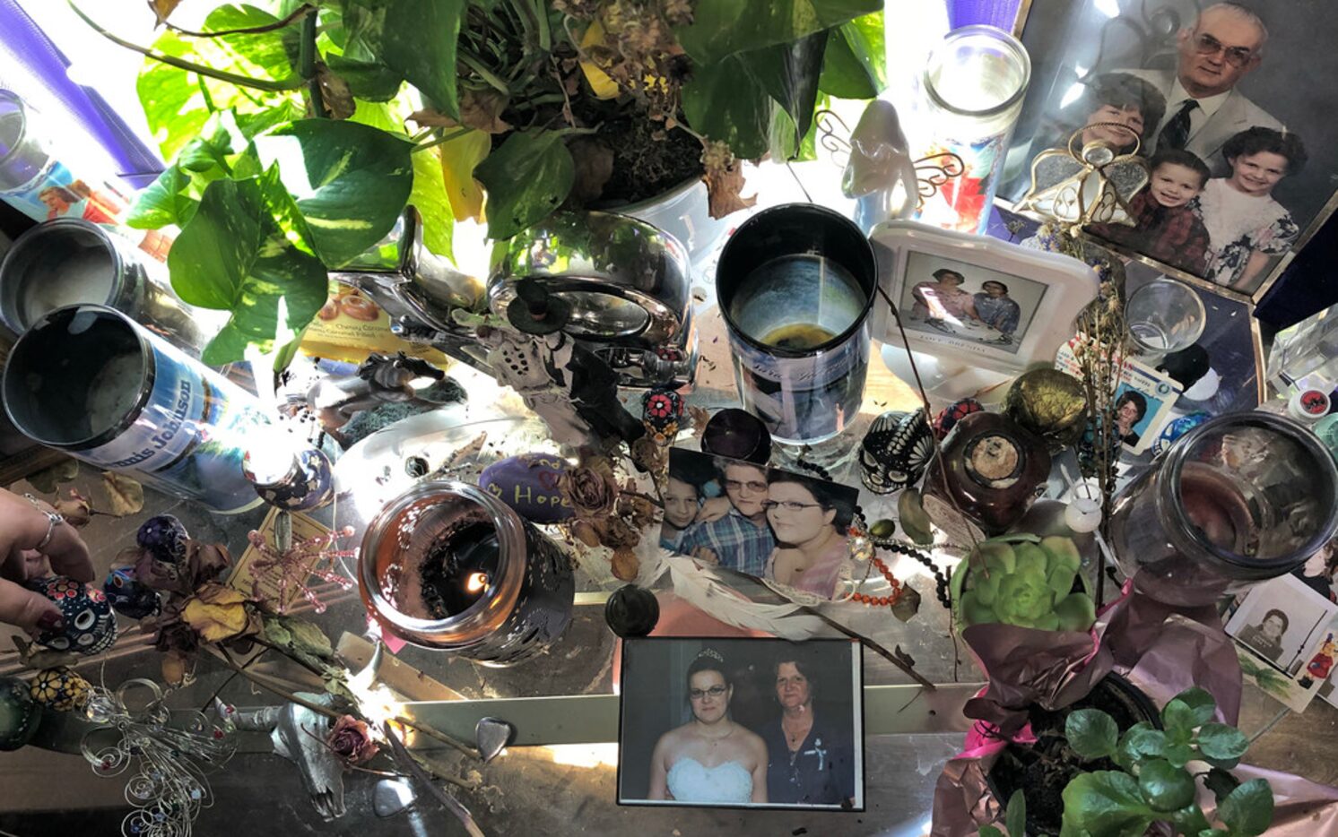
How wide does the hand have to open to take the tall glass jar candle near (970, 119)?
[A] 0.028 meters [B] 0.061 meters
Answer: [B]
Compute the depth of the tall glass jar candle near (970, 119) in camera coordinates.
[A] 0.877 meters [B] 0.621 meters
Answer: [A]
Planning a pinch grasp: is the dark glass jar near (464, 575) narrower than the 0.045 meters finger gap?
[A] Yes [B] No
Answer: [B]
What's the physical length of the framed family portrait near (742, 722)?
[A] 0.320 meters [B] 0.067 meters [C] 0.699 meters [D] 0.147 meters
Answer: [D]
